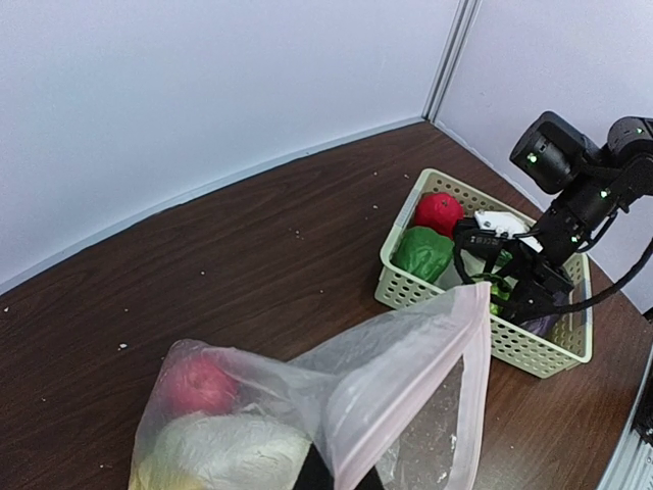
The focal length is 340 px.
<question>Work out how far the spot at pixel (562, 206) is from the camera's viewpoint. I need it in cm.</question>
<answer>30.1</answer>
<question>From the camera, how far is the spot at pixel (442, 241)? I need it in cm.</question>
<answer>41.9</answer>
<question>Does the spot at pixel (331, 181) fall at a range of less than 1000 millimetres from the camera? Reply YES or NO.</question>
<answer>YES</answer>
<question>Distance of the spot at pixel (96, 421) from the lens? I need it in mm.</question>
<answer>281</answer>
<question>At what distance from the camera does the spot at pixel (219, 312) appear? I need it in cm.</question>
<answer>39.0</answer>
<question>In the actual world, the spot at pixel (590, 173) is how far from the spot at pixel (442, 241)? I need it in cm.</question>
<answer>20.1</answer>
